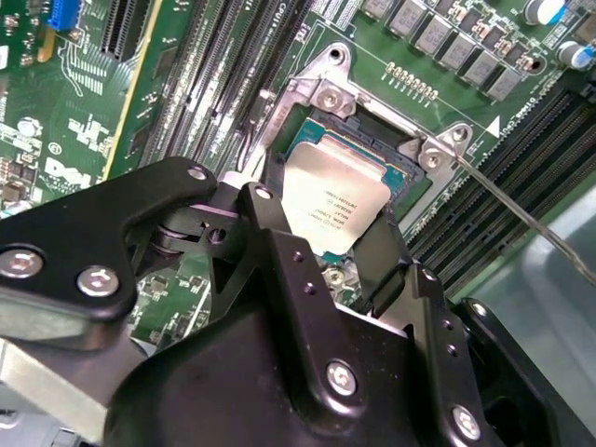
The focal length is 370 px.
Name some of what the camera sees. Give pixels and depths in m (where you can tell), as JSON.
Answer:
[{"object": "thin wire lever", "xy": [521, 217]}, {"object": "cpu", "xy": [335, 199], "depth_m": 0.146}]

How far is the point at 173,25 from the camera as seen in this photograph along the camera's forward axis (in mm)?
109

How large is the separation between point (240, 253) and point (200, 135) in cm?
5.9

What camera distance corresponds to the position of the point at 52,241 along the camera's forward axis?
63mm

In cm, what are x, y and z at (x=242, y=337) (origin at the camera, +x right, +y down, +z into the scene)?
(-1.0, 2.1, 6.7)

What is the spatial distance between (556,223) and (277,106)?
132mm

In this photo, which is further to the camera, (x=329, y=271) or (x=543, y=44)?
(x=329, y=271)

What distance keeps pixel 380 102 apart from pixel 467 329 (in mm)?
83

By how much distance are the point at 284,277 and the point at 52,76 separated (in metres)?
0.12

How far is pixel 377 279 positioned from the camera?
132 millimetres

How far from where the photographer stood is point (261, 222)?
9.6 centimetres

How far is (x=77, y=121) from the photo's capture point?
0.476 ft

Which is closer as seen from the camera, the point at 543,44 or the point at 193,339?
the point at 193,339

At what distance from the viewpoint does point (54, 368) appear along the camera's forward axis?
5.5 cm

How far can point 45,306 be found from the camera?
5.4 cm

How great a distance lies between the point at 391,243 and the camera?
0.439ft

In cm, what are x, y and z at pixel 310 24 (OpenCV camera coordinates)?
(0.5, -6.6, 12.3)

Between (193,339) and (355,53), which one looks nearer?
(193,339)
